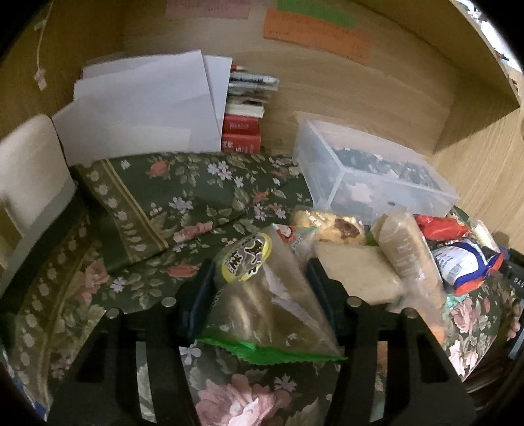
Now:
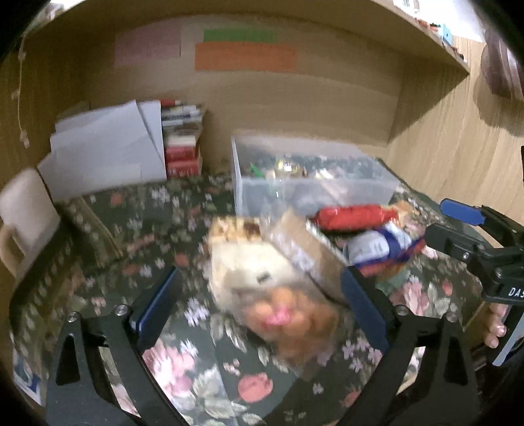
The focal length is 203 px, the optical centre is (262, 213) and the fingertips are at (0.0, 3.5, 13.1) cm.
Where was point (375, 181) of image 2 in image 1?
[438, 193]
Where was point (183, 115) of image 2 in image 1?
[255, 81]
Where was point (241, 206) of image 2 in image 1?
[331, 198]
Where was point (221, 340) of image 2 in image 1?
[324, 368]
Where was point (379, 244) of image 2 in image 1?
[470, 261]
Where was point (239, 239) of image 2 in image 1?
[334, 239]
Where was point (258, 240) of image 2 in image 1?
[355, 242]
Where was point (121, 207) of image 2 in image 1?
[163, 179]
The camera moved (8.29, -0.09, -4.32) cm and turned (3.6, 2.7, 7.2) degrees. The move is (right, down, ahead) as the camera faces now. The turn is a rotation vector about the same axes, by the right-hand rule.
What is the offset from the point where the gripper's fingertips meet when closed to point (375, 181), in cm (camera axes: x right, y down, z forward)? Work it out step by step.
Same point in image 1: (438, 193)
Lens distortion: too large to triangulate
Depth by eye ≈ 25.3 cm
Right of the camera ≈ 16.1 cm
Down from the camera ≈ -4.5 cm
From the fingertips = (right, down, depth) - fingertips = (16.1, -4.5, 25.3) - (0.0, 3.5, 13.1) = (16.1, -8.0, 12.2) cm
If I closed now, would that point be between the fingertips? no
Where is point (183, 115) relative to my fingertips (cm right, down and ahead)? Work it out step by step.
Same point in image 1: (255, 81)
Lens distortion: too large to triangulate
Depth by eye ≈ 27.3 cm
Right of the camera ≈ -12.2 cm
Down from the camera ≈ -15.2 cm
From the fingertips = (right, down, depth) - fingertips = (-12.2, -15.2, 27.3) - (0.0, 3.5, 13.1) = (-12.2, -18.7, 14.2) cm
If I closed now, would that point be between the fingertips? no
